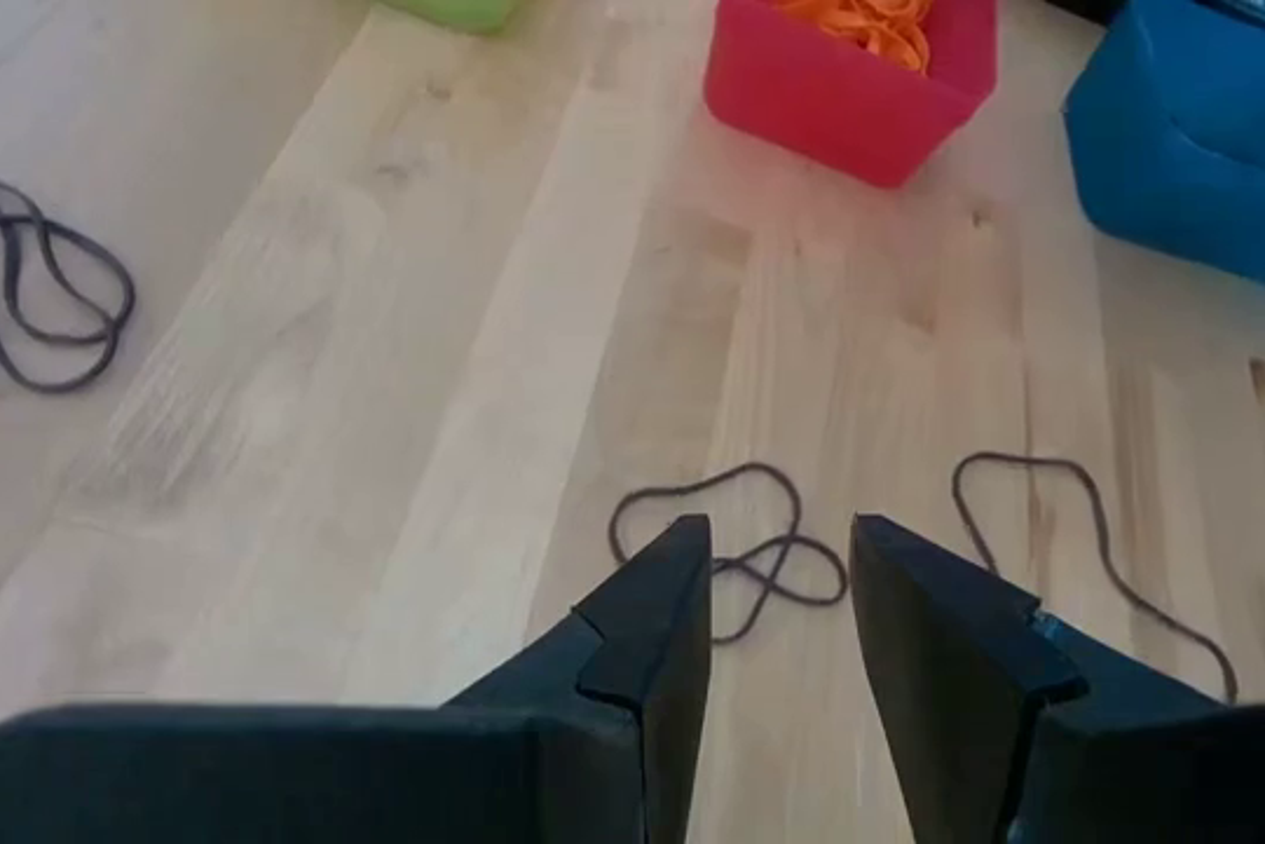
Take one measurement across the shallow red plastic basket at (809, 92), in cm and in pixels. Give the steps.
Real size ≈ 12.7 cm
Edge pixels: (706, 93), (987, 93)
Size in the image = 987 - 706 = 281 px
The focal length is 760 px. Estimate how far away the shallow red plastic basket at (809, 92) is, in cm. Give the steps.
Distance from the camera = focal length · real size / size in the image = 760 · 12.7 / 281 = 34.3 cm
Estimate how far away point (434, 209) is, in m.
0.299
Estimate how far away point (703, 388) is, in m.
0.300
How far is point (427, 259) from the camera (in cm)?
28.8
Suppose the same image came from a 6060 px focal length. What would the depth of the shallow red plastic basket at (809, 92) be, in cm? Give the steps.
Distance from the camera = focal length · real size / size in the image = 6060 · 12.7 / 281 = 273.9 cm
